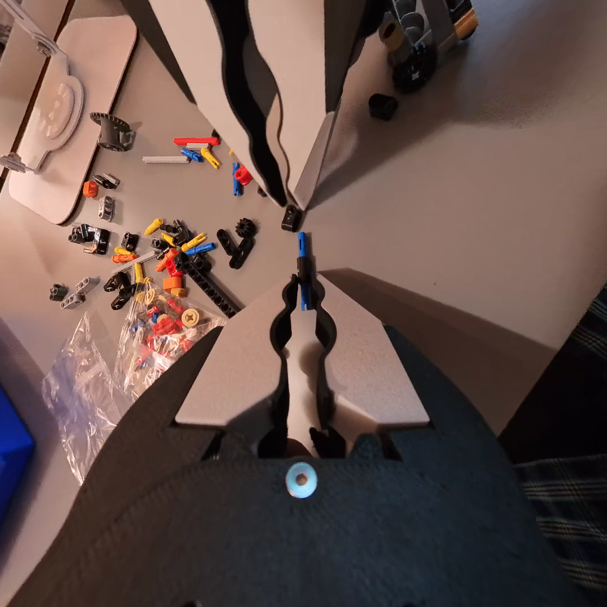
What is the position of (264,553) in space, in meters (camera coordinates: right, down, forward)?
(-0.006, 0.040, 0.041)

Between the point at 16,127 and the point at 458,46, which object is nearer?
the point at 458,46

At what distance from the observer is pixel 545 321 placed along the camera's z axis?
0.110 m

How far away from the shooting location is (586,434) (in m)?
0.162

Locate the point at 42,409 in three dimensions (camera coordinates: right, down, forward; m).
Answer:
(-0.259, 0.106, 0.253)

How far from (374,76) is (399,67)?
0.025 m

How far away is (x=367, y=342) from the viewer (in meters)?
0.087

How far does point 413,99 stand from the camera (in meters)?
0.142

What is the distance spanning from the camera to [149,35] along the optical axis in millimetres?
97

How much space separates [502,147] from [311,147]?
0.305 feet

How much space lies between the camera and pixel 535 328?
0.364 feet

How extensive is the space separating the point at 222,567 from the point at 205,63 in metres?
0.148

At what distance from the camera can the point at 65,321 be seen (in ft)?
0.829

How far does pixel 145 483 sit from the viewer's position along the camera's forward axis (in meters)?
0.052

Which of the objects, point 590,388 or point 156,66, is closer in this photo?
point 590,388

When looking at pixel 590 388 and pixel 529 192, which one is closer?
pixel 529 192

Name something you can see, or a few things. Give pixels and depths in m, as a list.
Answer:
- light board [65, 115]: 0.271 m
- connector [291, 218]: 0.157 m
- partly built model [417, 39]: 0.130 m
- black sleeve [303, 262]: 0.150 m

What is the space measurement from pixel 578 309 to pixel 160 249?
10.19 inches
